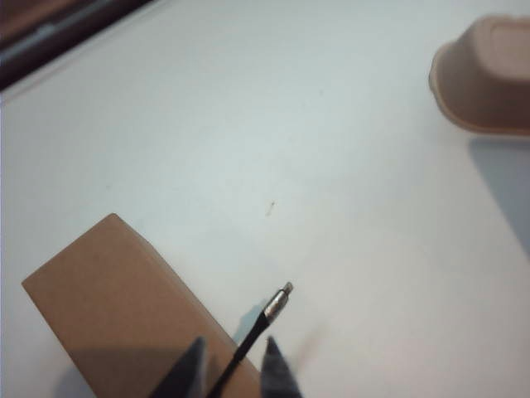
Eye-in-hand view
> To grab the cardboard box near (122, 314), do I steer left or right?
left
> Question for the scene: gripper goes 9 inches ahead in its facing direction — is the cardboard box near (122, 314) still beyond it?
no
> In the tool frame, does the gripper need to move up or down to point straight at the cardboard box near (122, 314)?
down
